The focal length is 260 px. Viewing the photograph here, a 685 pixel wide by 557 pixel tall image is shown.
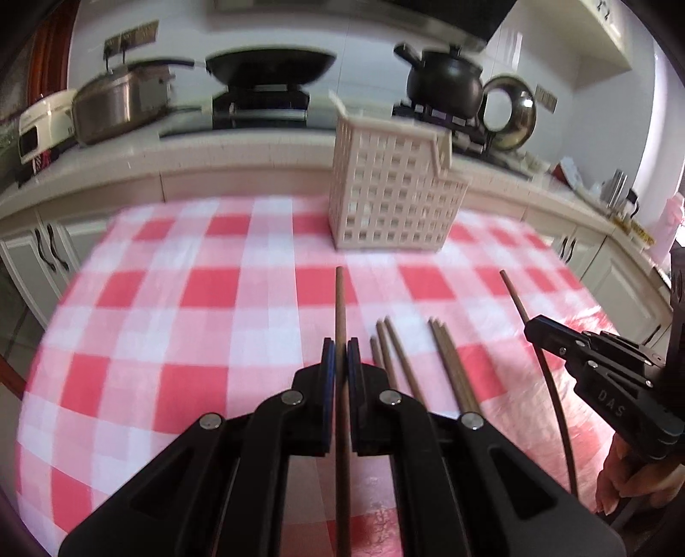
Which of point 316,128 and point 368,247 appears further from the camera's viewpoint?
point 316,128

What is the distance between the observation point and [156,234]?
11.23 inches

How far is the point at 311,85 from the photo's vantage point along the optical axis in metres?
0.714

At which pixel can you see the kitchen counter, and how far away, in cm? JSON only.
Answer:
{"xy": [240, 159], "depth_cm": 32.1}

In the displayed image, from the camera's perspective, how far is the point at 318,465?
0.445 feet

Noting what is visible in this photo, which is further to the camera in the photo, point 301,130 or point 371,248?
point 301,130

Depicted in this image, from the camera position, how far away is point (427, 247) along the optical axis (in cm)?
32.0

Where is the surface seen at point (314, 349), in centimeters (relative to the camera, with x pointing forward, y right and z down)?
(20.2, -2.1, 5.3)

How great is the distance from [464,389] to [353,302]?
5.00 inches

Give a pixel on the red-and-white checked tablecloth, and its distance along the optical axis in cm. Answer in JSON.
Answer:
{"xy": [180, 334], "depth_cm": 18.9}

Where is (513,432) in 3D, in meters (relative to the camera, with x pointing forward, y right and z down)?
(0.156, 0.141, 0.123)

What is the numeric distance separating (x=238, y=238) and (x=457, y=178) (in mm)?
262

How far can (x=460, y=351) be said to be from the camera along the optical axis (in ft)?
0.708

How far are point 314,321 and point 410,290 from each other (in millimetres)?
108

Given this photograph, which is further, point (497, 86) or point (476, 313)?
point (497, 86)

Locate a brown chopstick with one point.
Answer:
(341,300)

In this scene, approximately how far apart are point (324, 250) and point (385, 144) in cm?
13.7

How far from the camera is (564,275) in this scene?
361 mm

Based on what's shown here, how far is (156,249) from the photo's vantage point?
263mm

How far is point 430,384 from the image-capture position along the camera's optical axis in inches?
7.45

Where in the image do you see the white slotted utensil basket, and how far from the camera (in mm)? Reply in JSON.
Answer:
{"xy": [392, 193], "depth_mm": 259}
